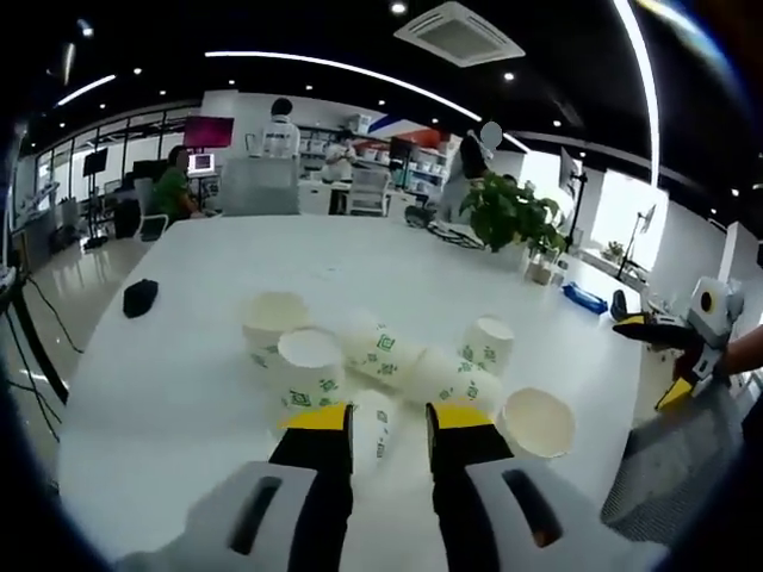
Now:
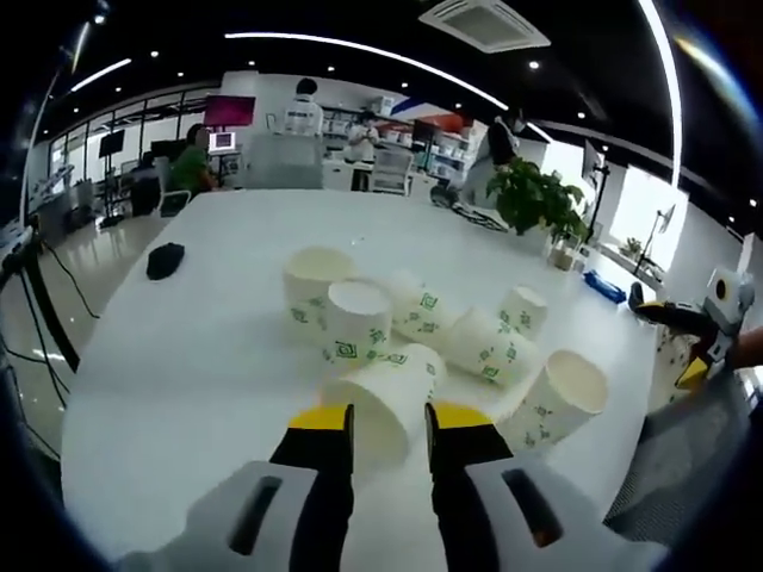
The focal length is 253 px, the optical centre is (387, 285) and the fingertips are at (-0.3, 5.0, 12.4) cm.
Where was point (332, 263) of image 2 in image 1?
[286, 311]
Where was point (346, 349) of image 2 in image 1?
[299, 398]
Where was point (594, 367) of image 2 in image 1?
[560, 403]
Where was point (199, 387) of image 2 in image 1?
[173, 426]
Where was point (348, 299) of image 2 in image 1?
[297, 351]
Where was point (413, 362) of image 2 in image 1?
[361, 411]
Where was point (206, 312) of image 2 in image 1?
[180, 349]
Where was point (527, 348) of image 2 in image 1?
[491, 385]
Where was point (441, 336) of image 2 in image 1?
[401, 376]
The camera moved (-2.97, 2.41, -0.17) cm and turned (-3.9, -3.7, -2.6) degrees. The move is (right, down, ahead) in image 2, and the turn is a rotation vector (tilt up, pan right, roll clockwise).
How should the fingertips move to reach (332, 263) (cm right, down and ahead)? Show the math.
Match in image 1: (286, 311)
Lens distortion: too large to triangulate
Estimated depth ≈ 24.1 cm
Right of the camera ≈ -5.4 cm
Down from the camera ≈ -2.1 cm
From the fingertips = (right, down, depth) - fingertips = (-5.4, -2.1, 24.1) - (-0.3, 5.0, 12.4) = (-5.1, -7.1, 11.7) cm
Between the fingers? no
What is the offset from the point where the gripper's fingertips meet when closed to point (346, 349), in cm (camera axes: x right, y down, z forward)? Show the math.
Match in image 1: (299, 398)
Lens distortion: too large to triangulate
Estimated depth ≈ 19.1 cm
Right of the camera ≈ -3.2 cm
Down from the camera ≈ 5.0 cm
From the fingertips = (right, down, depth) - fingertips = (-3.2, 5.0, 19.1) - (-0.3, 5.0, 12.4) = (-2.9, 0.0, 6.7) cm
Between the fingers? no
